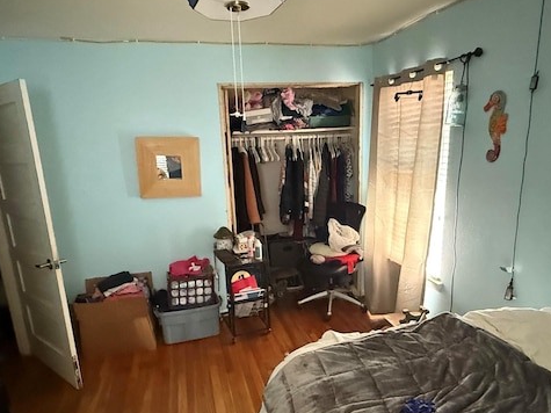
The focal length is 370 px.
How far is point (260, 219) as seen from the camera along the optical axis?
138 inches

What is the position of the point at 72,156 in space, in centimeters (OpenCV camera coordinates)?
(-157, -38, 293)

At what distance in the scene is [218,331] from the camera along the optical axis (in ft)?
10.1

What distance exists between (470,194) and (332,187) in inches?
56.5

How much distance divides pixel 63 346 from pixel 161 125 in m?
1.77

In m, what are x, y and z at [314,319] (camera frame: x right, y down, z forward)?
(0.36, 1.03, 3.28)

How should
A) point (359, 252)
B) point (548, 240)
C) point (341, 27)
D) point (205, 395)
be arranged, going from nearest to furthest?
1. point (548, 240)
2. point (205, 395)
3. point (341, 27)
4. point (359, 252)

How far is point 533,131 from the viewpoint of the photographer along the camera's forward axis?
1.90m

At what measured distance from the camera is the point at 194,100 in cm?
308

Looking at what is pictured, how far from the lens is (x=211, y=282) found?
299 cm

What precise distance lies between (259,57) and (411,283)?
7.20 feet

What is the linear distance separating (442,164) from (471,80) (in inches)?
21.7

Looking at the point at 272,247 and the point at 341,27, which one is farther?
the point at 272,247

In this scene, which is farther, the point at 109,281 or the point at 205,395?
the point at 109,281

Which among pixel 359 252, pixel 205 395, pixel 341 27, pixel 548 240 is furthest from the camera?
pixel 359 252

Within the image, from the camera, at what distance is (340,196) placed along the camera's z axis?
3590 mm

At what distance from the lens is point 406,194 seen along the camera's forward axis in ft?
9.57

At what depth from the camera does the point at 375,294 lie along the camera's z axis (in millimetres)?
3291

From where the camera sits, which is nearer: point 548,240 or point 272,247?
point 548,240

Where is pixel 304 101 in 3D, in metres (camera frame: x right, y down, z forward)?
(0.27, -0.97, 3.54)

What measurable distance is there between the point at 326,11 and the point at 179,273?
84.9 inches

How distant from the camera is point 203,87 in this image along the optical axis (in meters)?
3.09

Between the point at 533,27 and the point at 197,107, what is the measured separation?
2.25 m
